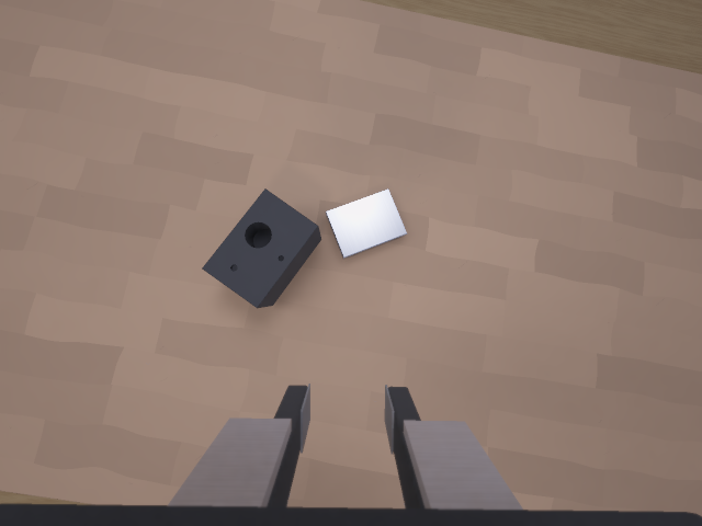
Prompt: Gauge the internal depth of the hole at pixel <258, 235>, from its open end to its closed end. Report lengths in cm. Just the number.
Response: 2.4

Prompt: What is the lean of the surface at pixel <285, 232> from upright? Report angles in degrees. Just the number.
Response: 90

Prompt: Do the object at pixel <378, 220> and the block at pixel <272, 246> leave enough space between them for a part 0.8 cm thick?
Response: Yep.

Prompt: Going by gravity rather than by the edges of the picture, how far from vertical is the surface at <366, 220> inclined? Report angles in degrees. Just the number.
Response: 90

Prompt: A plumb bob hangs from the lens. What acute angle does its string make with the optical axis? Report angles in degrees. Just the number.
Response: 7

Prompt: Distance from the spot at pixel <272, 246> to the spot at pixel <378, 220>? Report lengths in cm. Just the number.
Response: 11.1

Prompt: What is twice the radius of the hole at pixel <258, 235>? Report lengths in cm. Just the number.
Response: 2.2

